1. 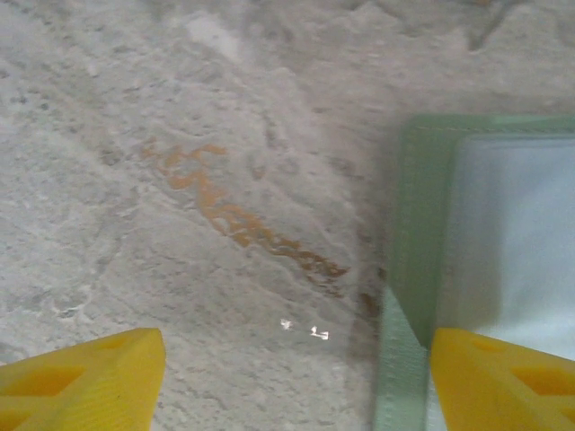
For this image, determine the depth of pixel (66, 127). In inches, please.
About 4.4 in
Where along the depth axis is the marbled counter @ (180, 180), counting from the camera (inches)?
About 4.2 in
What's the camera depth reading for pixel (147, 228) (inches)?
About 4.4 in
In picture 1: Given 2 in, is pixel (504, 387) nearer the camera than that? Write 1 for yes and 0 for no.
0
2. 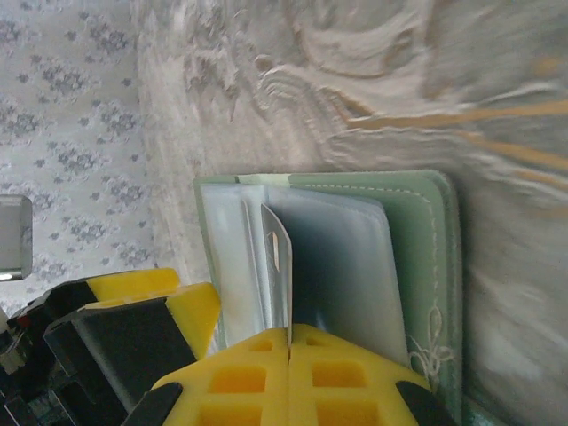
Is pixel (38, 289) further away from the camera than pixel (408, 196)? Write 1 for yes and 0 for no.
1
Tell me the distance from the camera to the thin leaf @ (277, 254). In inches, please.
About 4.7 in
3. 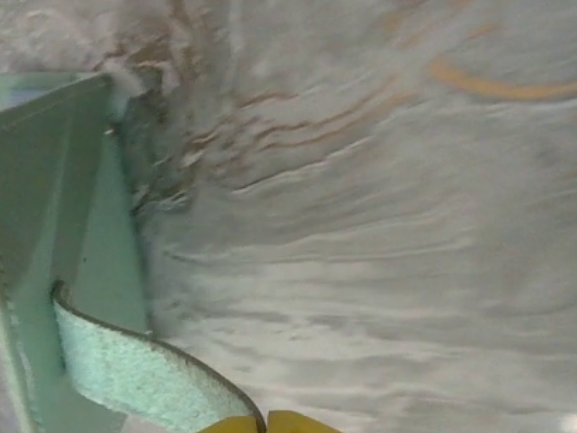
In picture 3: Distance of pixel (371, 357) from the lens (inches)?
About 5.1 in
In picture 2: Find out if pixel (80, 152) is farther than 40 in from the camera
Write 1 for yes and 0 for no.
0
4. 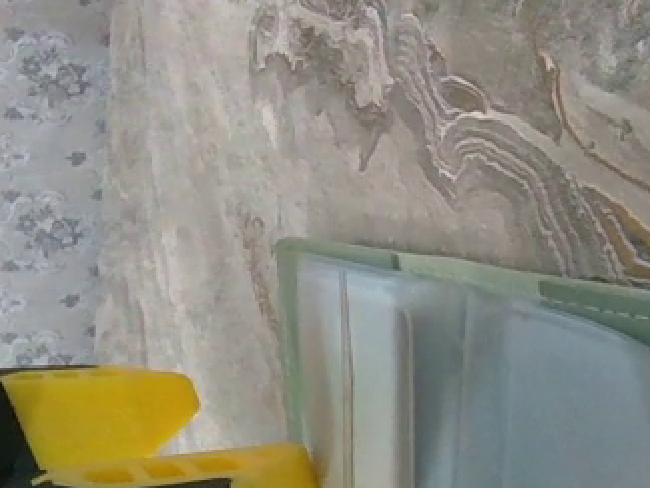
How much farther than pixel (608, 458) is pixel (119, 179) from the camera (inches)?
About 15.3 in
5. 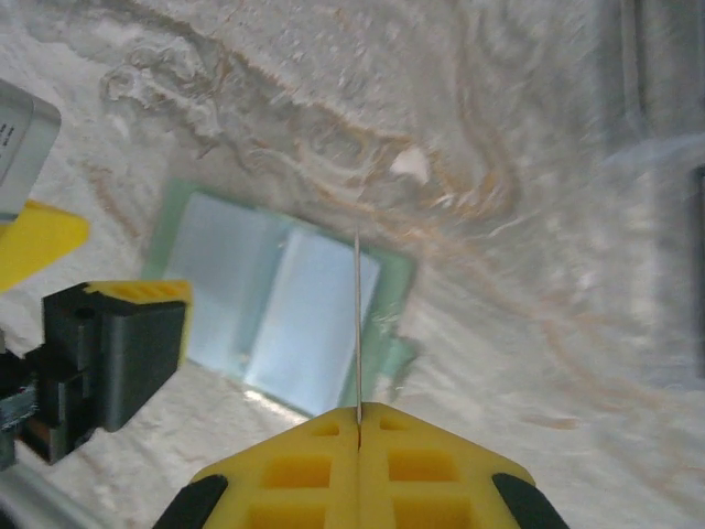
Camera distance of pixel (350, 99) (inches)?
About 9.5 in
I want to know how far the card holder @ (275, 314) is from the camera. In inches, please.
About 10.0 in
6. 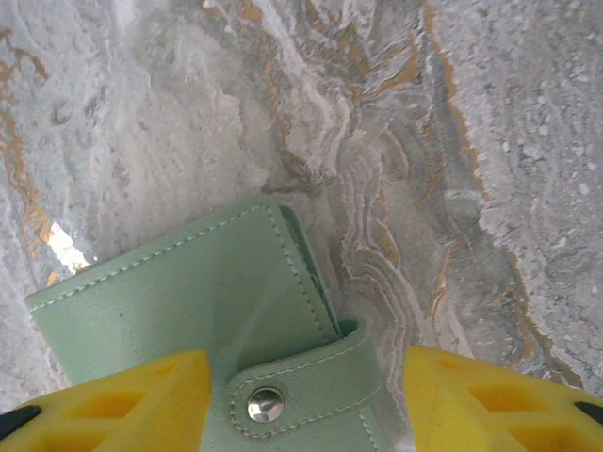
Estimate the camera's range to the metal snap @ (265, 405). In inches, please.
About 3.9 in
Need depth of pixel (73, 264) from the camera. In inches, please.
About 4.4 in
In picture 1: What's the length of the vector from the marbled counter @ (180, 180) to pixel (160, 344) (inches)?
About 1.8 in
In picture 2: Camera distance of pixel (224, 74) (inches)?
About 6.3 in
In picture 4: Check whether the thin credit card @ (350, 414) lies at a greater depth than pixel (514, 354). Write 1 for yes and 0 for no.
1
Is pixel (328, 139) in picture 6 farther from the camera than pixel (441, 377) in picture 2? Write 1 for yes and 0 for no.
1
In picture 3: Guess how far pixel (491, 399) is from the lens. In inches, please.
About 4.3 in
